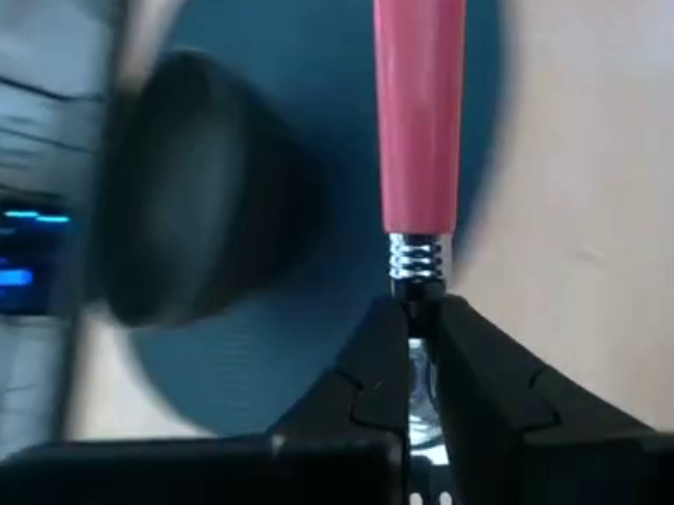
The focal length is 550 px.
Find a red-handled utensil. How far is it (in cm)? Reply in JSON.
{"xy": [419, 62], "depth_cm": 9.6}
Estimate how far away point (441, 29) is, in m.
0.095
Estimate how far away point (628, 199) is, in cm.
19.0
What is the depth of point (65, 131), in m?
2.864
